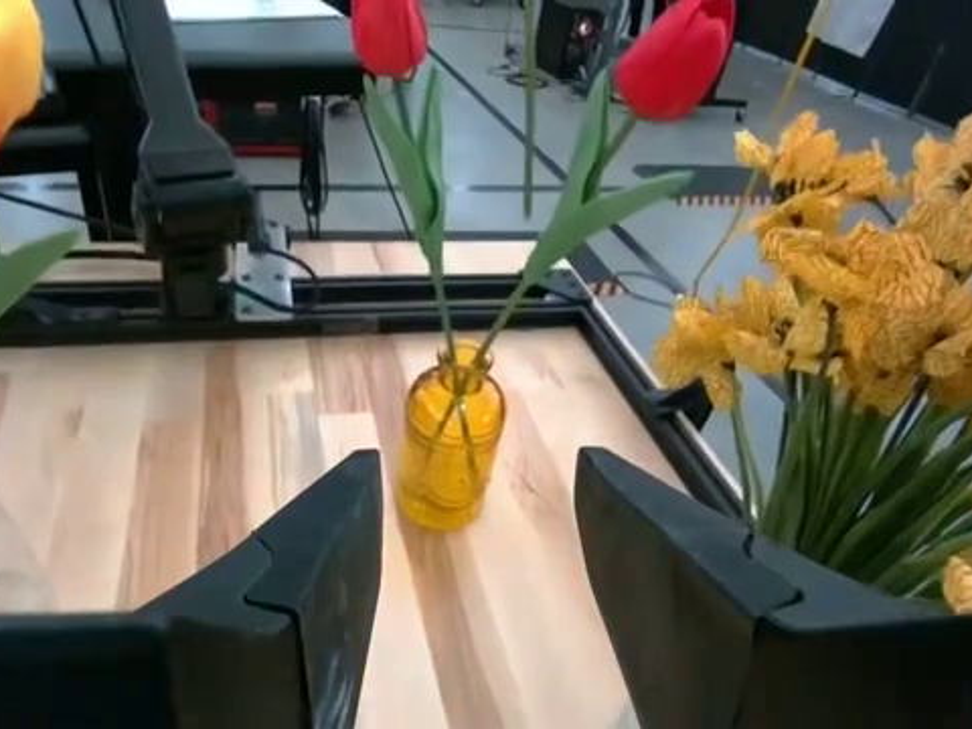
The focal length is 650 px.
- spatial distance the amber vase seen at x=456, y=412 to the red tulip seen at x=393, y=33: 223 mm.
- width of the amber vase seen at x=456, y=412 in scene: 61 mm.
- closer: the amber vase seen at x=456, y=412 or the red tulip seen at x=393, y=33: The red tulip.
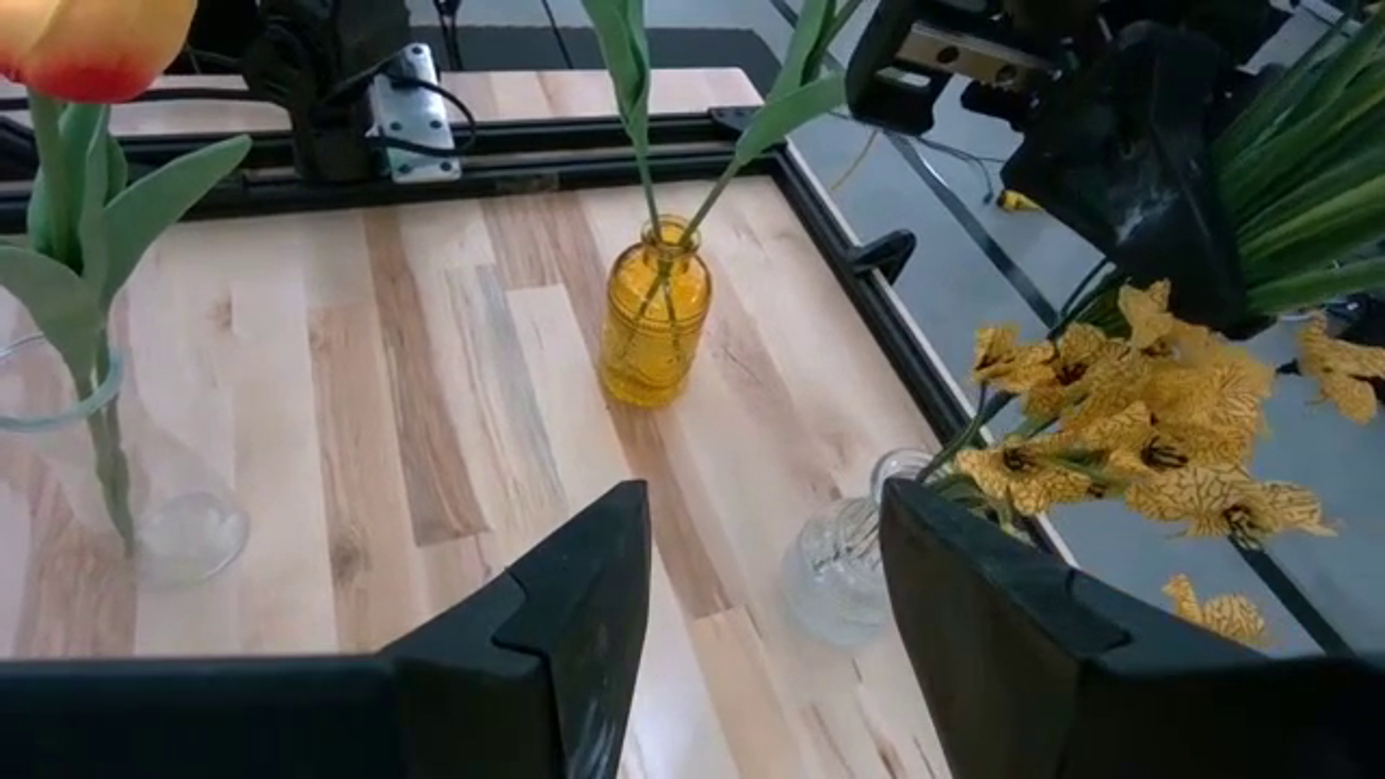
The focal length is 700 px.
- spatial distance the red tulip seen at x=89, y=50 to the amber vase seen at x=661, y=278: 296 mm.
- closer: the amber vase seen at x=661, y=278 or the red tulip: The red tulip.
